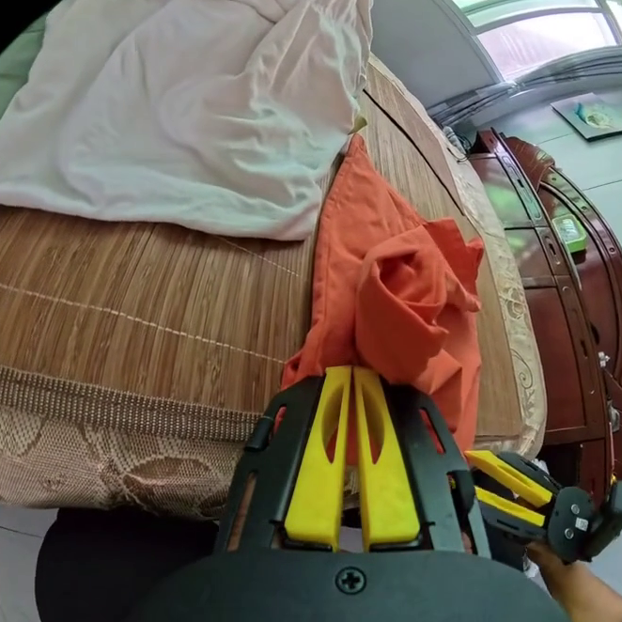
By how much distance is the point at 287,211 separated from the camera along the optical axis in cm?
18.8

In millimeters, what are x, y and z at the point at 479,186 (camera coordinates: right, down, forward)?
(847, -715, 1177)

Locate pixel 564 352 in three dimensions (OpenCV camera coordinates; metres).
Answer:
(0.951, 0.098, 0.703)

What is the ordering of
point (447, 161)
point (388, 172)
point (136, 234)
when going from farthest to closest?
point (447, 161) → point (388, 172) → point (136, 234)

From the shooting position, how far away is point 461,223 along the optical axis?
0.733m

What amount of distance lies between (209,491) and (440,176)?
2.961 ft

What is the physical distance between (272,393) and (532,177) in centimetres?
194.2

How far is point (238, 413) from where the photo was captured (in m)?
0.128

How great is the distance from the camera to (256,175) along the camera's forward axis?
0.581ft

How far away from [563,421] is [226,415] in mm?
1093

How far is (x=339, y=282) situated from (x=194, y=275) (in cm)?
10.1

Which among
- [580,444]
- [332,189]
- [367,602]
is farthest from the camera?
[580,444]

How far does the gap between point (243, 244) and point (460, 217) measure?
0.821m

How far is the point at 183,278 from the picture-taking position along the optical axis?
0.447 feet

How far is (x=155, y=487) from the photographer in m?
0.098

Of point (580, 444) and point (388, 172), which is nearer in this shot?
point (388, 172)

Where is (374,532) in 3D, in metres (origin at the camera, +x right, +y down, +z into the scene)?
(0.014, 0.054, 0.049)

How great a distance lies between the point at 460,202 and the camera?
0.846m

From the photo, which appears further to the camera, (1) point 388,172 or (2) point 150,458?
(1) point 388,172

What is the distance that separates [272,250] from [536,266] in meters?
1.240

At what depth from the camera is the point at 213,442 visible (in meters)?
0.115

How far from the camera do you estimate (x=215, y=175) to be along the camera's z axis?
0.165 m

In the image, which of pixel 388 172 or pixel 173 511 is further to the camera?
pixel 388 172
